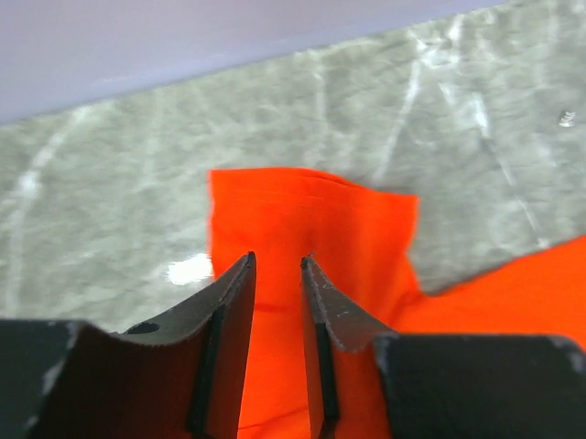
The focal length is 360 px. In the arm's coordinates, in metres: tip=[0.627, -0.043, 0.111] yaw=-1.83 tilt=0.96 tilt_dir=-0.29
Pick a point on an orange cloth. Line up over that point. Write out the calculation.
Orange cloth: at (284, 214)
Spot straight below the gripper: (278, 259)
Error right in the image ≈ 0.003 m
Error up in the image ≈ 0.030 m
Image right, in the arm's axes = (cos(yaw), sin(yaw)) = (cos(-1.83), sin(-1.83)) = (-0.256, -0.967)
Image up, in the arm's axes = (-sin(yaw), cos(yaw)) = (0.967, -0.256)
Move = error right * image right + error up * image up = 0.003 * (-0.256, -0.967) + 0.030 * (0.967, -0.256) = (0.028, -0.011) m
Goal = tip + move = (0.627, -0.043) + (0.028, -0.011) = (0.655, -0.054) m
Distance to move = sqrt(0.028^2 + (-0.011)^2) = 0.030 m
Already lined up (within 0.02 m)? 0.030 >= 0.02, so no
